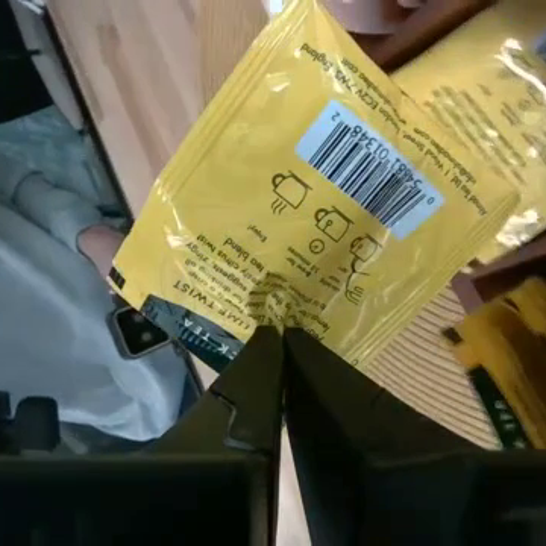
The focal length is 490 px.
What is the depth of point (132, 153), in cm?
41.8
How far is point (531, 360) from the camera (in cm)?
12.4
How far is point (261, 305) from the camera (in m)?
0.116
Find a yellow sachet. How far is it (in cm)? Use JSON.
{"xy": [325, 207], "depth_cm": 10.9}
